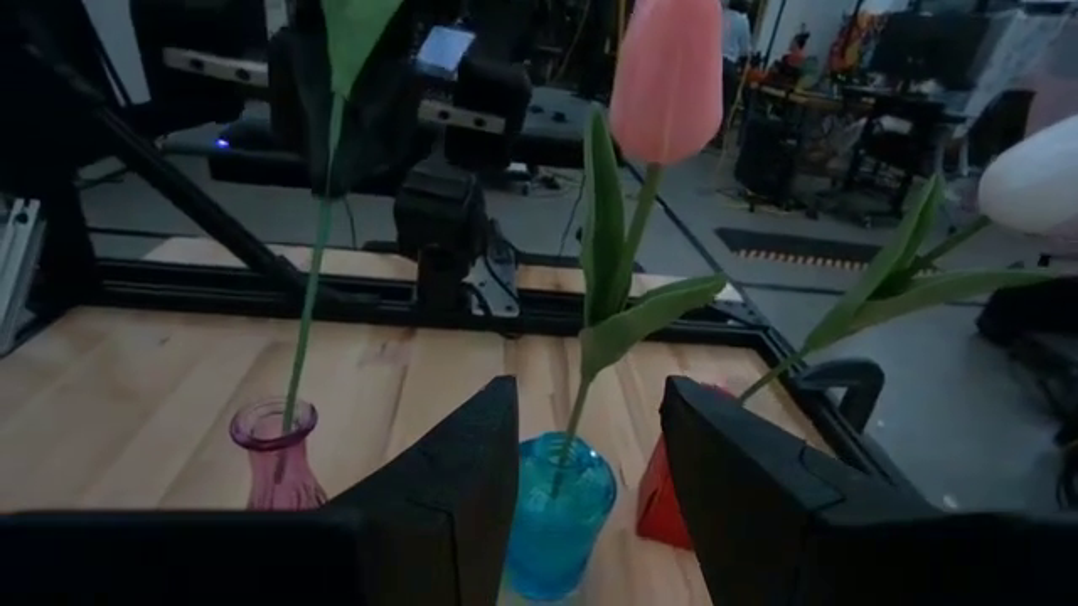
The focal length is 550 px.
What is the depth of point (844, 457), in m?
0.474
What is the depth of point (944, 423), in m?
1.997
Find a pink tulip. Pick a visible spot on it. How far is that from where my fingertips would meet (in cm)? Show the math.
Where the fingertips would meet: pixel (597, 398), depth ≈ 10.9 cm
Pink tulip: pixel (669, 76), depth ≈ 12.5 cm
Ahead = object depth − fingertip depth = 12.5 − 10.9 = 1.6 cm
Right of the fingertips ≈ 1.8 cm
Down from the fingertips ≈ -7.1 cm
Straight-line distance = √(ahead² + right² + down²) = √(1.6² + 1.8² + (-7.1)²) = 7.5 cm
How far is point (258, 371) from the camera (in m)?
0.487
